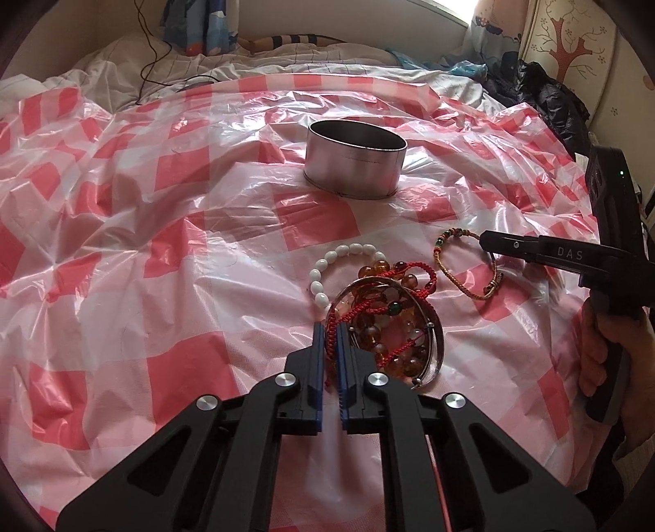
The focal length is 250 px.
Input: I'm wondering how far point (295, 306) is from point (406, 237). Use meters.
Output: 0.10 m.
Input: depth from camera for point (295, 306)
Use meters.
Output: 0.15 m.
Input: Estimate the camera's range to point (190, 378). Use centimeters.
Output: 10 cm.
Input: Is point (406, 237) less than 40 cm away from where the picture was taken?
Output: Yes.
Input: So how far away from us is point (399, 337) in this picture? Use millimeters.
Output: 134 mm.
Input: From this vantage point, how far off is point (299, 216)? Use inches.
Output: 8 in.
